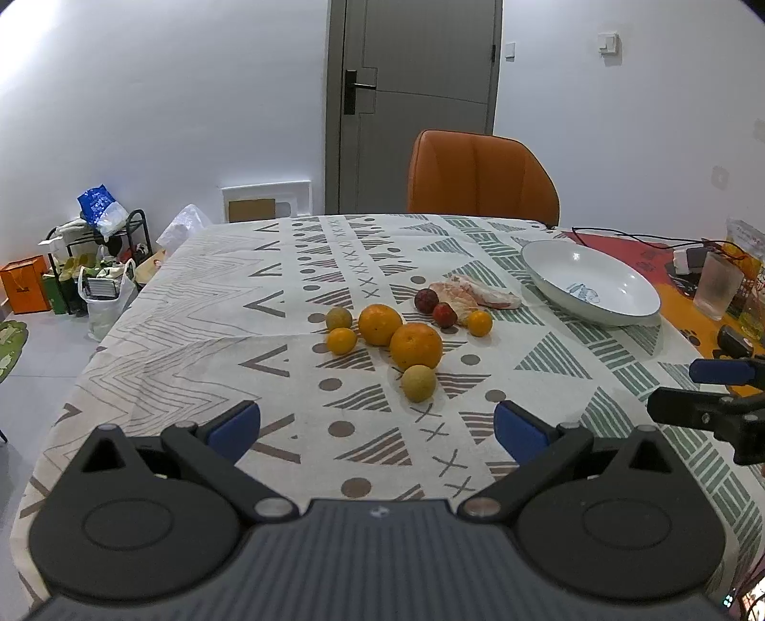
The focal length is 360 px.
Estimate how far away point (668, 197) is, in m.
0.754
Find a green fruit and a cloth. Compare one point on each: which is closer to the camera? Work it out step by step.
Green fruit: pixel (418, 380), depth ≈ 26.4 cm
Cloth: pixel (227, 324), depth ≈ 33.4 cm
Compare the depths: 26.4 < 33.4
Answer: green fruit
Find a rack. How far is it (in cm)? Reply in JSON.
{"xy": [136, 220], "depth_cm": 152.8}
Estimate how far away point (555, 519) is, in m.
0.052
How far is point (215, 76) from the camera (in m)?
1.297
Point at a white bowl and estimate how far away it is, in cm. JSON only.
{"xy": [585, 281], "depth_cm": 45.7}
